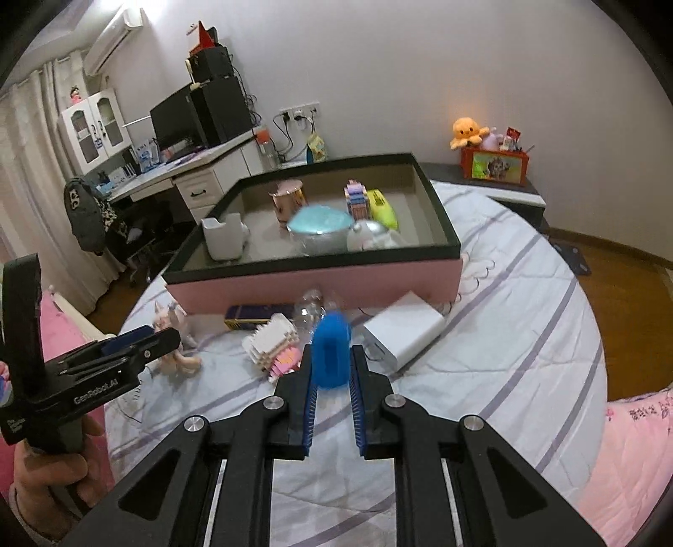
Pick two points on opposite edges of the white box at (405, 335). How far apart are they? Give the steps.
True span ≈ 4.3 cm
Edge pixels: (384, 308), (420, 354)
Span in pixels = √((420 - 384)² + (354 - 308)²) = 58 px
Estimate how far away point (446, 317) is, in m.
0.196
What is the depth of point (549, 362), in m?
0.141
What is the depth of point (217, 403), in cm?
17.9
